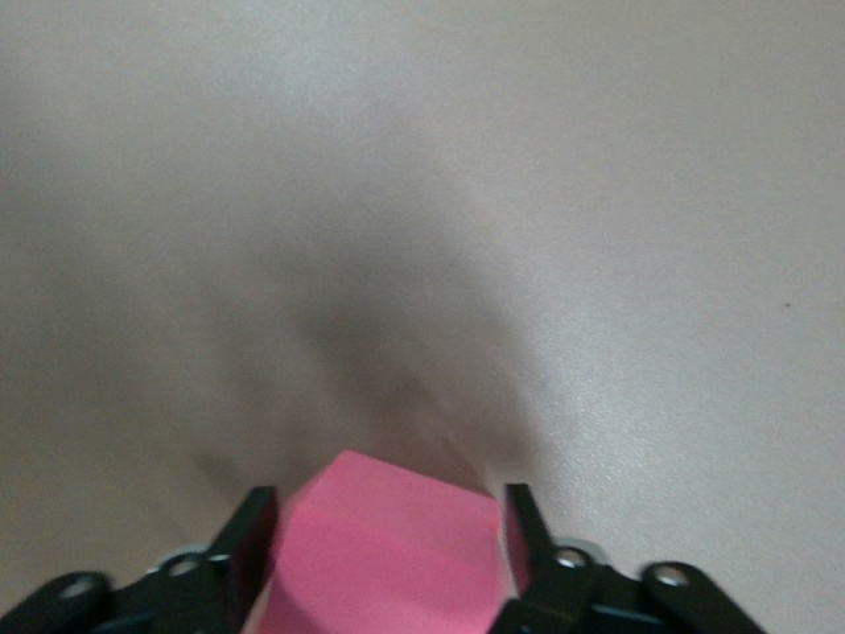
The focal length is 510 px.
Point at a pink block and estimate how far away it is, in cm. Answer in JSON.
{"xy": [388, 548], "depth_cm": 12.0}
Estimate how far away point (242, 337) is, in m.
0.19
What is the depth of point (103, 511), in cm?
19.3
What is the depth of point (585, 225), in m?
0.18
